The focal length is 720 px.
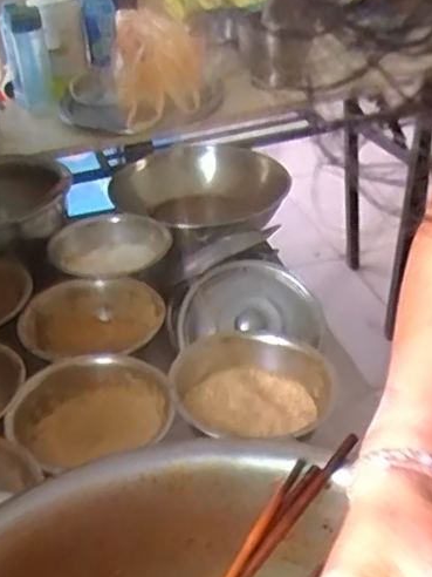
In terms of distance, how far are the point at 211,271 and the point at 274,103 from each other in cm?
58.8

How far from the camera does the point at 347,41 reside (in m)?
1.523

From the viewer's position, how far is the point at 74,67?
1.448 meters

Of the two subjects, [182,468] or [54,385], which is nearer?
[182,468]

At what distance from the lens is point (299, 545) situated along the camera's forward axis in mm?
640

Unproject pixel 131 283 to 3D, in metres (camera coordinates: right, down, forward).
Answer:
(-0.117, -0.007, 0.982)

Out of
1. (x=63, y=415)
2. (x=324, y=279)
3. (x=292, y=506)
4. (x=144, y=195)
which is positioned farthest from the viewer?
(x=324, y=279)

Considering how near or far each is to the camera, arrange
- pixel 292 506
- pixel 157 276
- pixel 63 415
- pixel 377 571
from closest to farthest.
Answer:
1. pixel 377 571
2. pixel 292 506
3. pixel 63 415
4. pixel 157 276

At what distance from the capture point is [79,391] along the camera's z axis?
846 millimetres

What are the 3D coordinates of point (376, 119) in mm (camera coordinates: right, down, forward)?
(348, -369, 1625)

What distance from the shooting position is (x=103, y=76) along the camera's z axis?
1479 mm

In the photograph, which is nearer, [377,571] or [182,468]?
[377,571]

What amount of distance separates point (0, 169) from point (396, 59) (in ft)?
2.888

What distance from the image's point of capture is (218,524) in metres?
0.629

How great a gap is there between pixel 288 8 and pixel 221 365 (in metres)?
0.889

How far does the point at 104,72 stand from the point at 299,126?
1.419 ft

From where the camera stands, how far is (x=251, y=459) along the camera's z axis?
0.601 m

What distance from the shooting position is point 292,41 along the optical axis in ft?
4.808

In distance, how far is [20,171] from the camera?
4.166ft

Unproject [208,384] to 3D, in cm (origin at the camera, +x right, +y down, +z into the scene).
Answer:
(-0.9, 11.6, 86.8)

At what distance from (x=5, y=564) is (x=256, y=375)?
40.2 centimetres

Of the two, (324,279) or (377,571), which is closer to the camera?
(377,571)

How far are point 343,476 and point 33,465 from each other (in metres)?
0.315
